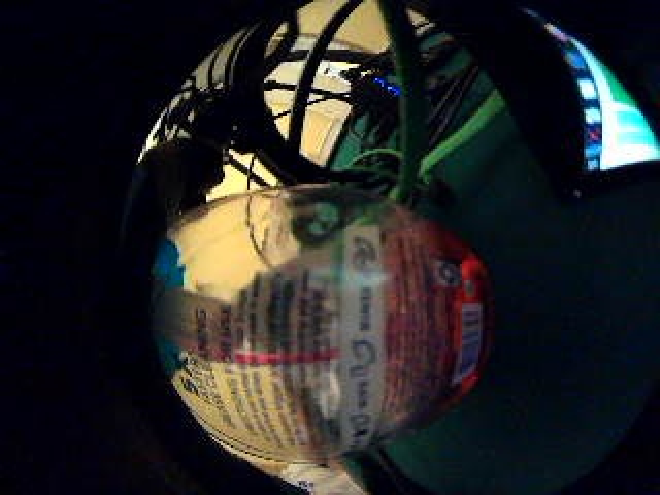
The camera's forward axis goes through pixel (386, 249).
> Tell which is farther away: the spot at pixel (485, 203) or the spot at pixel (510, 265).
The spot at pixel (485, 203)
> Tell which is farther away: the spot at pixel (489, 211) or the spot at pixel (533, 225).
The spot at pixel (489, 211)
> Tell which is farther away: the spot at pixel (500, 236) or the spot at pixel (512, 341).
The spot at pixel (500, 236)
